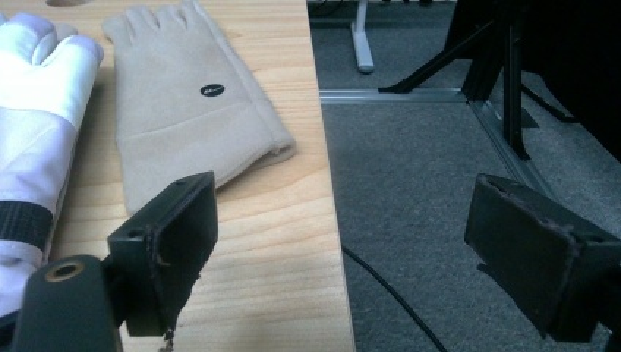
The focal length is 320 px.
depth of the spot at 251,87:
8.3 in
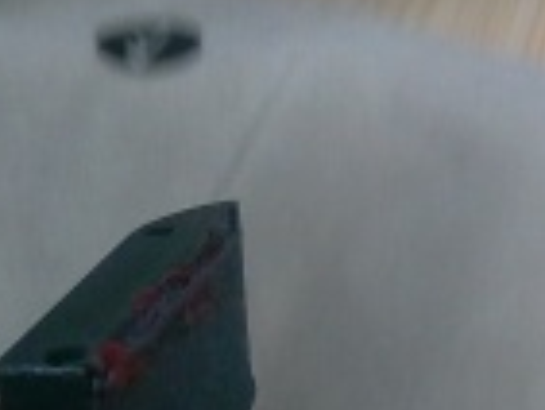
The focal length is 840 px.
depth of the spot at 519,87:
6.1 in
